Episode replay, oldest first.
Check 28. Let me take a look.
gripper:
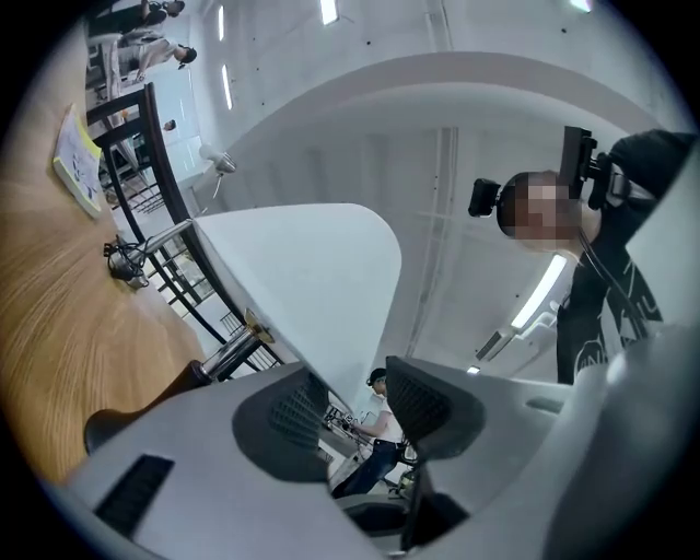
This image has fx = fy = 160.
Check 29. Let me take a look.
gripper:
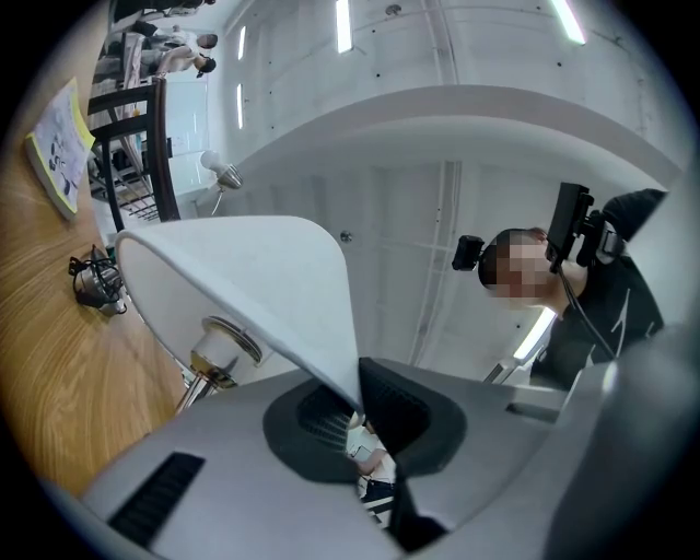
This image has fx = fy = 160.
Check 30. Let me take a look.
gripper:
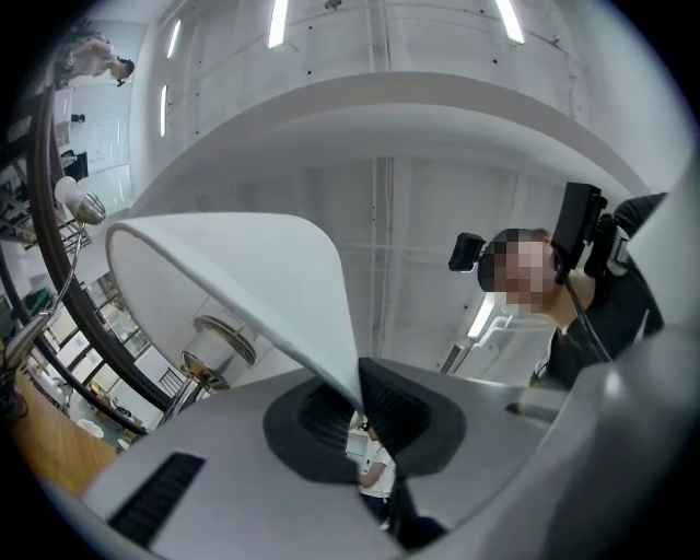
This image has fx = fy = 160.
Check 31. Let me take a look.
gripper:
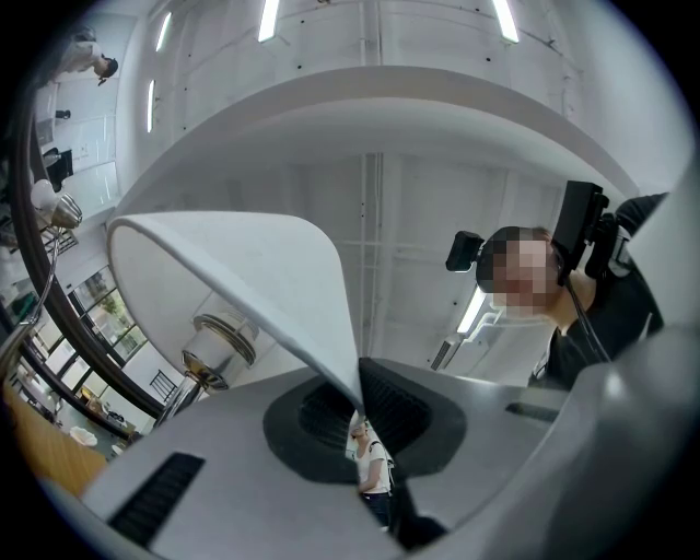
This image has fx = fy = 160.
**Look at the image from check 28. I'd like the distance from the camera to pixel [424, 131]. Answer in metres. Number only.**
1.56

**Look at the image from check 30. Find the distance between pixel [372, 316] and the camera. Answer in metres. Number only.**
2.97

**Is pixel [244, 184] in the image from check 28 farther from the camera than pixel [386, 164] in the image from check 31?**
Yes

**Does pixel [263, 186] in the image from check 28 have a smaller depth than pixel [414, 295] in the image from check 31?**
No

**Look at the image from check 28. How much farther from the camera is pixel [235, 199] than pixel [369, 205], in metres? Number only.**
2.14

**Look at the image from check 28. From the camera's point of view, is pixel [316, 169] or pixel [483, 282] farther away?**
pixel [316, 169]

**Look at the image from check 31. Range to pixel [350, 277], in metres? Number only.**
2.68

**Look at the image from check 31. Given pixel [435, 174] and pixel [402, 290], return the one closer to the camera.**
pixel [435, 174]

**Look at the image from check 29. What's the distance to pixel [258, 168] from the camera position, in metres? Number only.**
1.87

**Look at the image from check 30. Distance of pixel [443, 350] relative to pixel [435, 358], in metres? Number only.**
0.30

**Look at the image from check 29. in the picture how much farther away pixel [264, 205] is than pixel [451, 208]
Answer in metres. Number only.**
2.43

